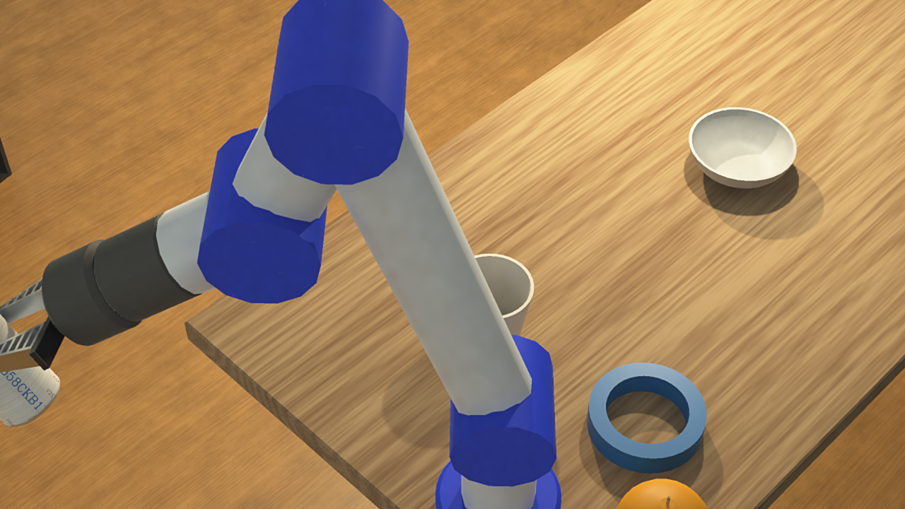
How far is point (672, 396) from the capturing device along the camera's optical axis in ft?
4.283

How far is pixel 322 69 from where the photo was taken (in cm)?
81.4

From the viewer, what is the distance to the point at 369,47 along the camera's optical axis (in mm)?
836

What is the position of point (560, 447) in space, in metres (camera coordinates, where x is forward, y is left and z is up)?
(1.275, -0.098, -0.176)

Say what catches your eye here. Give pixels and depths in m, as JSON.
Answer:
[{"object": "bowl", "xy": [742, 147], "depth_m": 1.537}]

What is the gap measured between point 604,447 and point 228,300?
40.4 cm

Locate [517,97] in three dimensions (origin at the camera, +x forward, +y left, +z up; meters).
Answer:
(1.597, -0.074, 0.178)

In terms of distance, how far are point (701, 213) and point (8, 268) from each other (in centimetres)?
137.8

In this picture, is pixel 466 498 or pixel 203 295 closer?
pixel 466 498

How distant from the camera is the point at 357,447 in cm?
127.5

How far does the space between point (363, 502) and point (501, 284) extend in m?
0.832

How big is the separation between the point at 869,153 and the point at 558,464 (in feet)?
1.786

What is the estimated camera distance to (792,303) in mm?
1391

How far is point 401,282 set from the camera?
0.957m

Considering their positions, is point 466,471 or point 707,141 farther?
point 707,141

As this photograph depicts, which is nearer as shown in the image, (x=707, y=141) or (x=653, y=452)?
(x=653, y=452)

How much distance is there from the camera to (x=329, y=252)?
143.6cm

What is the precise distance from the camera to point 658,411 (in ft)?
4.275
